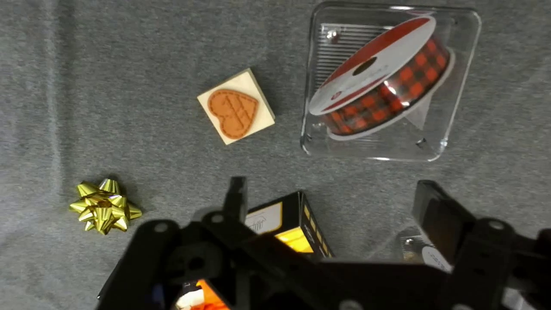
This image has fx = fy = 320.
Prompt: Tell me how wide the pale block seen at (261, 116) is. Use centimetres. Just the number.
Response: 5.3

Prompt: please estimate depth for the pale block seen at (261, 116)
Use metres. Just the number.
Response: 0.279

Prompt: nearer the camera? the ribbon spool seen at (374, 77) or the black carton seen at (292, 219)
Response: ribbon spool

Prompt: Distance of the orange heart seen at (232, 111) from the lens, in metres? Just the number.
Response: 0.273

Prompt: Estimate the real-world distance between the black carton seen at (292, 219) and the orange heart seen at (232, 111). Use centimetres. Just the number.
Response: 11.1

